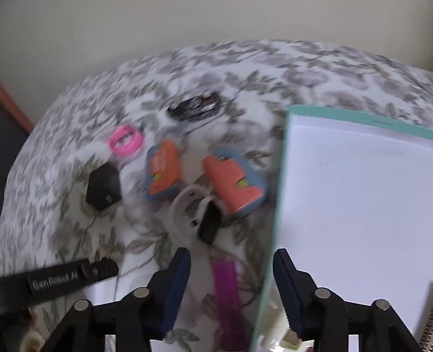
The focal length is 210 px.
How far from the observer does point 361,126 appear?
7.77 inches

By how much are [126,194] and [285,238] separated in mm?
193

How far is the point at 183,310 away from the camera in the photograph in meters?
0.162

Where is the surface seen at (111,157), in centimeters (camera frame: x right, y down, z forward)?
(-16.2, -3.1, 29.6)

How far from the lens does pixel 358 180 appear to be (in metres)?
0.178

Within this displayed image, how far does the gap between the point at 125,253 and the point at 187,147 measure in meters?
0.146

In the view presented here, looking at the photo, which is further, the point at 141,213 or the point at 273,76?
the point at 273,76

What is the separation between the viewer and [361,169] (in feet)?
0.599

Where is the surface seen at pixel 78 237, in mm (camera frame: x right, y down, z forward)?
(-192, 78, 237)

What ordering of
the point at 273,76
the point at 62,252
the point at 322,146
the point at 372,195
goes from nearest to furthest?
the point at 372,195, the point at 322,146, the point at 62,252, the point at 273,76

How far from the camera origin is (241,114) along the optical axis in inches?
10.47

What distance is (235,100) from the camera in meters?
0.284

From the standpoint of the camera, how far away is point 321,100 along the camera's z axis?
247mm

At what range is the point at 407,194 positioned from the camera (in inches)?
6.01

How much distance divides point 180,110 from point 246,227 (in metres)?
0.169

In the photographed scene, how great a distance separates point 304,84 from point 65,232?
16.34 inches
